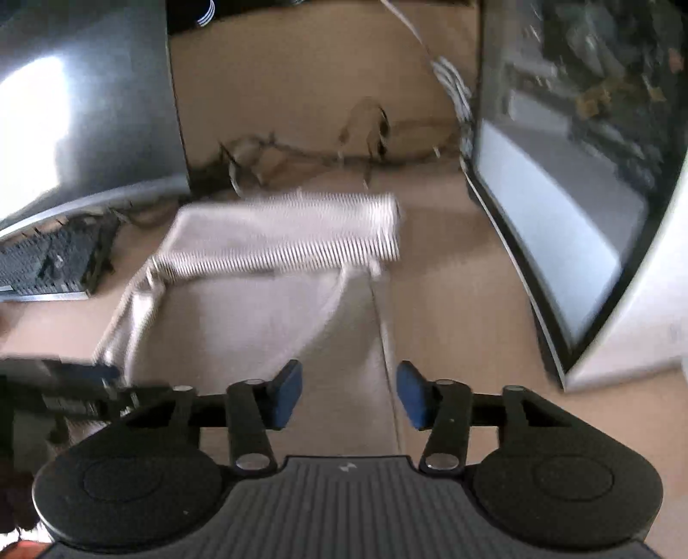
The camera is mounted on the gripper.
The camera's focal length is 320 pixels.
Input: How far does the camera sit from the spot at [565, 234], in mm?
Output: 195 mm
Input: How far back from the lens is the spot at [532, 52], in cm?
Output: 19 cm
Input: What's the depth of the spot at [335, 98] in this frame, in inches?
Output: 17 in
